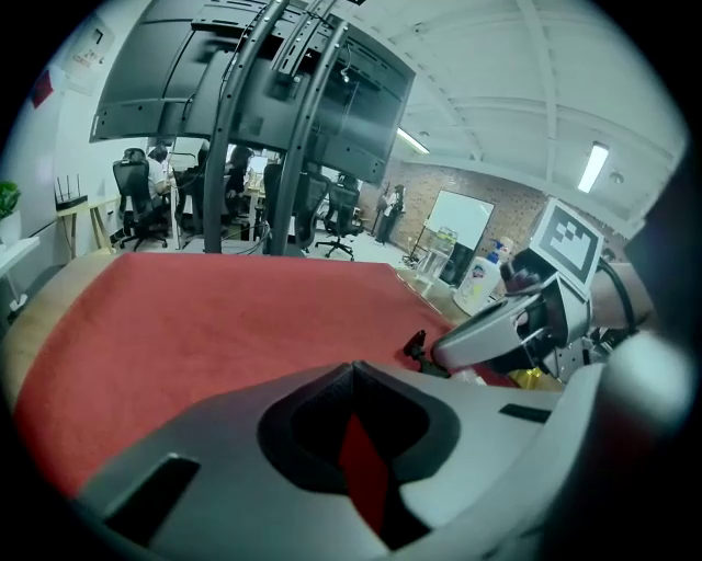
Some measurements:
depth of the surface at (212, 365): 11.8 cm
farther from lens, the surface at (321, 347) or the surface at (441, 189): the surface at (441, 189)
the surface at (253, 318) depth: 18.6 cm
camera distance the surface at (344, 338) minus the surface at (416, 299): -15.1 cm
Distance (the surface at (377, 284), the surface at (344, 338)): 18.1 cm
